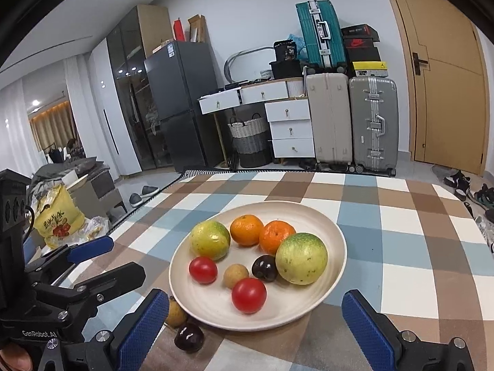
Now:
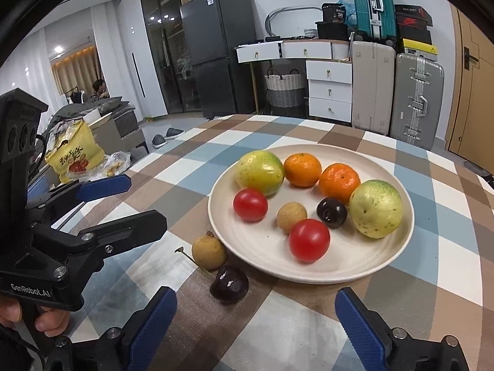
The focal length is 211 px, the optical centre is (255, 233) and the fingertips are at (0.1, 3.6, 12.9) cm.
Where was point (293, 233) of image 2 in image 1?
[234, 292]
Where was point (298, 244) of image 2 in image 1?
[239, 300]
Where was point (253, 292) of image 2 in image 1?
[209, 341]
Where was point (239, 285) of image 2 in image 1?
[195, 338]
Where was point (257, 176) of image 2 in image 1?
[204, 245]
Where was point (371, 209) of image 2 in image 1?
[287, 266]
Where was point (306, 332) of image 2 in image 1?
[253, 369]
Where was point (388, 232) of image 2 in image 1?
[316, 276]
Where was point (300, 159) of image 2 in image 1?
[241, 223]
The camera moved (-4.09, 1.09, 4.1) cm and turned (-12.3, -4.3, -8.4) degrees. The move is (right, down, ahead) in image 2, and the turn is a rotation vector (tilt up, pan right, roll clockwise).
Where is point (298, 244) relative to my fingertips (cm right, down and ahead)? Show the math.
Match in image 1: (239, 300)
Lens distortion: small
Without the rotation = (239, 300) rotated by (12.3, 4.3, 8.4) degrees = (249, 251)
Disparity in x = 249 − 298 = -49 px
Pixels from centre = 249 − 255 = -6 px
Depth = (focal length × move right − pixels from centre × move ahead) / disparity = (211 × (-4.09) − (-6) × 4.1) / (-49) = (-862.99 − (-24.6)) / (-49) = -838.39 / (-49) = 17.1 cm
Right of the camera = (x − centre x) × depth / focal length = (298 − 255) × 17.1 / 211 = 3.5 cm
Down from the camera = (y − centre y) × depth / focal length = (244 − 233) × 17.1 / 211 = 0.9 cm
Offset = (right, down, depth) − fingertips = (3.5, 0.9, 17.1) − (0.1, 3.6, 12.9) = (3.4, -2.7, 4.2) cm
Between the fingers? no
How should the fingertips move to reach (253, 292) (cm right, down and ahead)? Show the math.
Match in image 1: (209, 341)
Lens distortion: too large to triangulate
Depth ≈ 16.6 cm
Right of the camera ≈ -0.2 cm
Down from the camera ≈ 4.8 cm
Offset = (right, down, depth) − fingertips = (-0.2, 4.8, 16.6) − (0.1, 3.6, 12.9) = (-0.3, 1.2, 3.7) cm
Between the fingers? no
